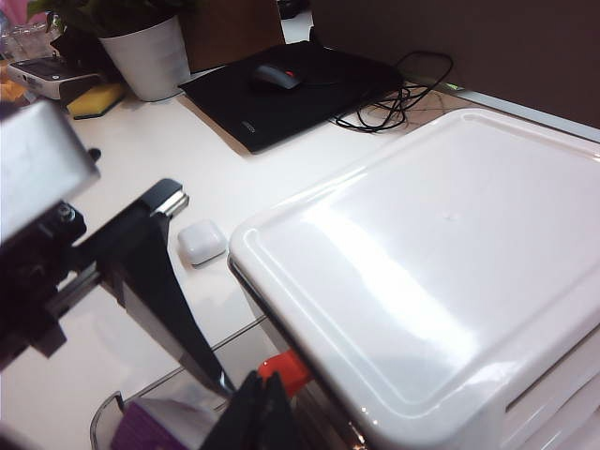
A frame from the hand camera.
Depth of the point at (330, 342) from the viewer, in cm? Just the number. 15
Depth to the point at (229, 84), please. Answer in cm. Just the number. 77
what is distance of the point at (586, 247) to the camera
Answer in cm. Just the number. 16
